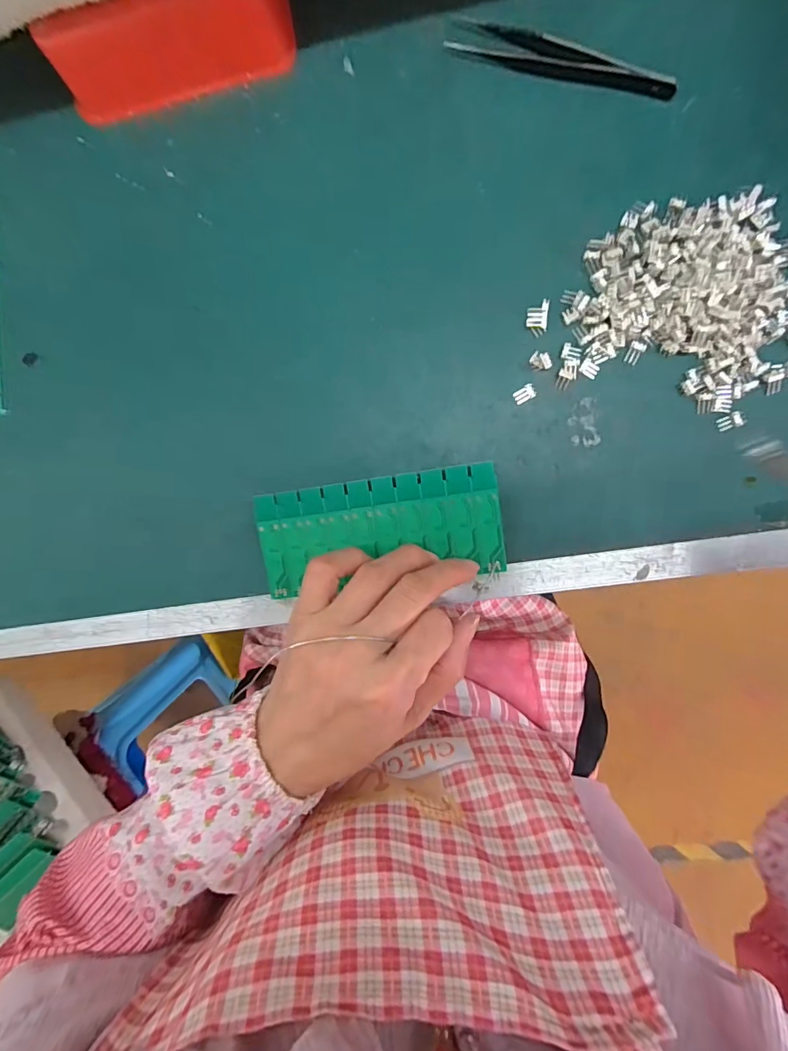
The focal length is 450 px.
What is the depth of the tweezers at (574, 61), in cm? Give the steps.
Edge pixels: (445, 41), (672, 97)
True size across the line of sight ≈ 11.8 cm
Apparent size = √((672 − 445)² + (97 − 41)²) = 234 px
Depth = focal length × true size ÷ apparent size = 450 × 11.8 ÷ 234 = 22.7 cm
